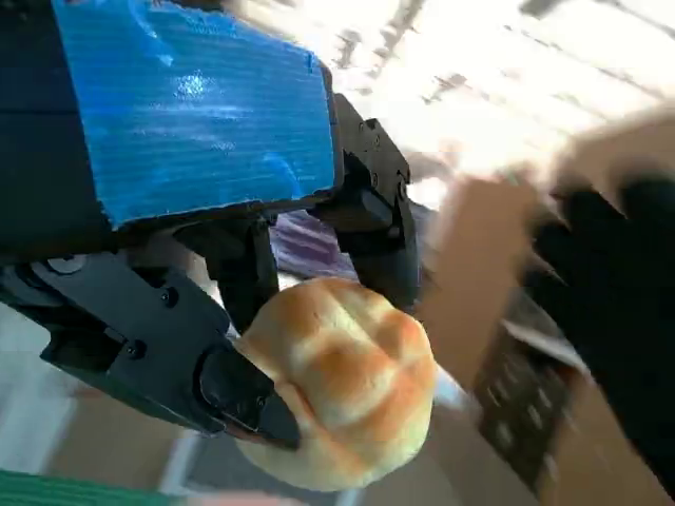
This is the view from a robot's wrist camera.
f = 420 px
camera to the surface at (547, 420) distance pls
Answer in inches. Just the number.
98.8

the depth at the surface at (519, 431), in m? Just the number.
2.713

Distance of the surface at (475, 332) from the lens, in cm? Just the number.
372.1

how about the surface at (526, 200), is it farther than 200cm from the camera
yes

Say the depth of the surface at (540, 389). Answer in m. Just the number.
2.688

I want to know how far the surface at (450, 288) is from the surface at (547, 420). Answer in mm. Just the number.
1874

